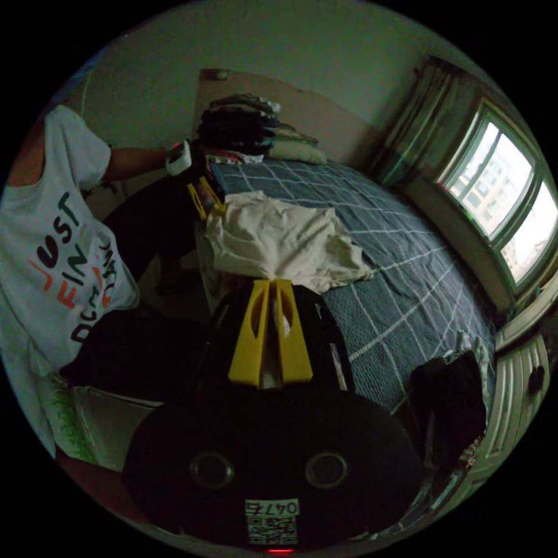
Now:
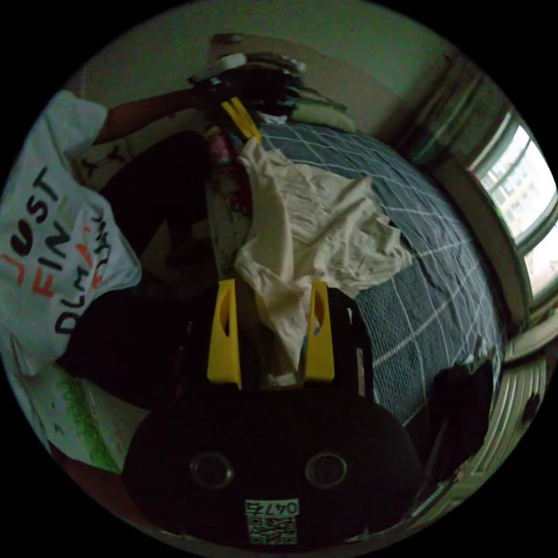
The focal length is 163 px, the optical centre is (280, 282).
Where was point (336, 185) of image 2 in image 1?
[305, 215]
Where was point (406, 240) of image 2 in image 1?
[368, 258]
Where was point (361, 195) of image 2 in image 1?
[326, 221]
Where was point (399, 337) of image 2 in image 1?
[365, 340]
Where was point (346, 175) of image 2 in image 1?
[313, 207]
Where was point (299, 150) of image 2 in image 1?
[272, 188]
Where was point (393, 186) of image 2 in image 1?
[359, 212]
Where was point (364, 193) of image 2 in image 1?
[330, 219]
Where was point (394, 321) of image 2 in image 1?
[359, 326]
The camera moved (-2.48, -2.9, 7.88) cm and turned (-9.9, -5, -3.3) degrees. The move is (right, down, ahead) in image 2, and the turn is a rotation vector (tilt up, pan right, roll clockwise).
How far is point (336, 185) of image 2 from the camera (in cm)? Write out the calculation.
Match in image 1: (305, 215)
Lens distortion: too large to triangulate
Estimated depth: about 43.9 cm
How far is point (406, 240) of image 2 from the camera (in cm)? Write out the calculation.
Match in image 1: (368, 258)
Lens distortion: too large to triangulate
Estimated depth: about 45.6 cm
